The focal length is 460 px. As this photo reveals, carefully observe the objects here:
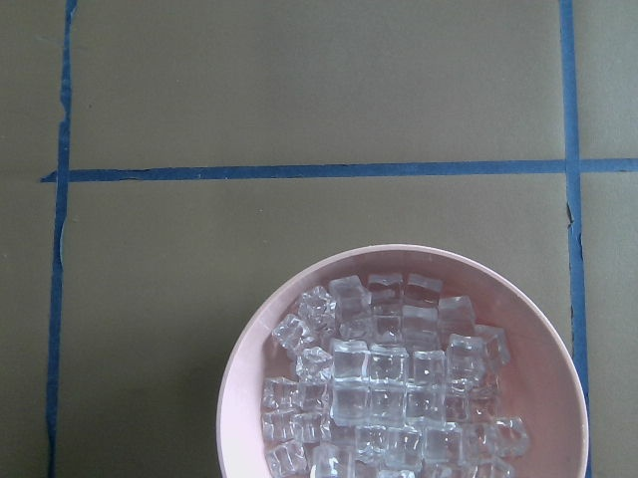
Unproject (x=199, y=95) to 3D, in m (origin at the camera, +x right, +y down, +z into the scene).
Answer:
(-0.098, -0.116, 0.374)

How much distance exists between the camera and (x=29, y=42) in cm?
38.9

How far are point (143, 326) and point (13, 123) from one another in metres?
0.20

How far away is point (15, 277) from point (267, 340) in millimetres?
229

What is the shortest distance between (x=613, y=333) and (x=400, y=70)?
0.26m

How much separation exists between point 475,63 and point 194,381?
331mm

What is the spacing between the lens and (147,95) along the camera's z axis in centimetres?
37.8

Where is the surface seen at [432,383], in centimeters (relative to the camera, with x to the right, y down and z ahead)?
(7.0, 9.2, 28.9)

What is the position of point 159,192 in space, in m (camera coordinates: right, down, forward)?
(-0.130, -0.036, 0.371)

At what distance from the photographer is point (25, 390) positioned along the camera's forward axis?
368 mm

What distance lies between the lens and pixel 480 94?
35.8 cm

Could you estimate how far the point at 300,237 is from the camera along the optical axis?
1.183 ft

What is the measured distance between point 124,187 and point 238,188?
9.4 centimetres

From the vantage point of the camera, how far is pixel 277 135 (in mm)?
368

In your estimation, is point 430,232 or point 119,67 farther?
point 119,67

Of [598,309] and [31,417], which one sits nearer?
[598,309]

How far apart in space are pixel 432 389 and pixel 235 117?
0.25 metres

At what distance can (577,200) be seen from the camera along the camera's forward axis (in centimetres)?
34.7

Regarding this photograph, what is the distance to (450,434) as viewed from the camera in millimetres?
290

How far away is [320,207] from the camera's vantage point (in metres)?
0.36
